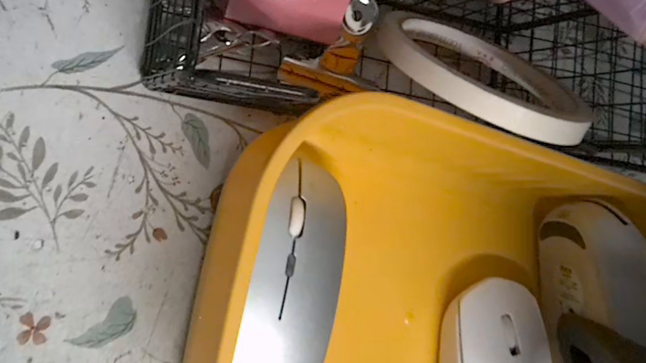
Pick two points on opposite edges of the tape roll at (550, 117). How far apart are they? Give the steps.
Physical size ≈ 8.7 cm
Edges: (378, 24), (586, 133)
Apparent size = √((586 − 378)² + (133 − 24)²) = 235 px
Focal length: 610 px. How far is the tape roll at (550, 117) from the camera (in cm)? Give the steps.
Depth = focal length × physical size / apparent size = 610 × 8.7 / 235 = 22.6 cm
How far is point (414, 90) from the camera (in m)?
0.287
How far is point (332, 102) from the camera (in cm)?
21.3
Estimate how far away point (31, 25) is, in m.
0.240
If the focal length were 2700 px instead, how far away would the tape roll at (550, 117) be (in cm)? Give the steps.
Depth = focal length × physical size / apparent size = 2700 × 8.7 / 235 = 100.0 cm
